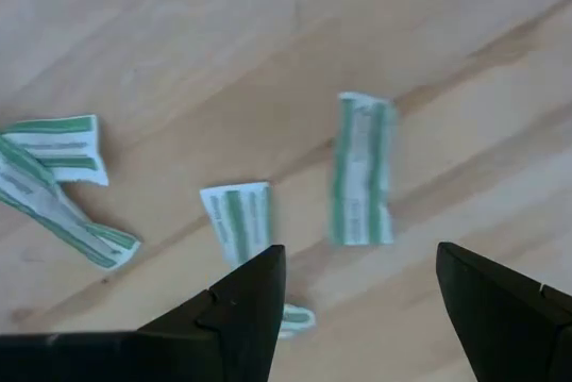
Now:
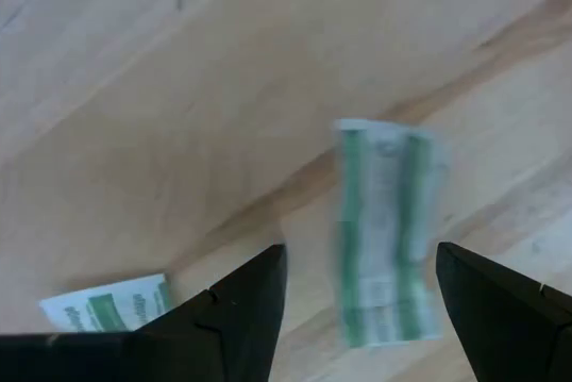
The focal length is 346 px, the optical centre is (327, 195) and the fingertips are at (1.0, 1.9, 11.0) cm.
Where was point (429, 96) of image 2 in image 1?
[432, 84]
